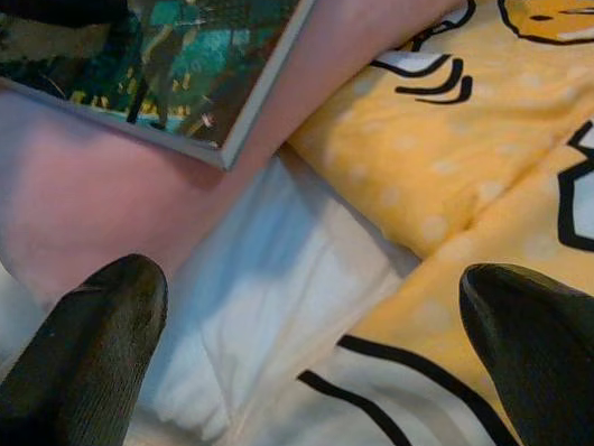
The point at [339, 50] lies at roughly 26.1 cm from the camera.
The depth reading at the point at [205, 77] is 19.8 cm.
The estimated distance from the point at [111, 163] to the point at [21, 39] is 8.7 cm.
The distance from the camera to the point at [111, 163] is 19.5 cm.
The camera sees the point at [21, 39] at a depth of 21.9 cm.
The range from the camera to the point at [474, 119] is 23.5 cm.
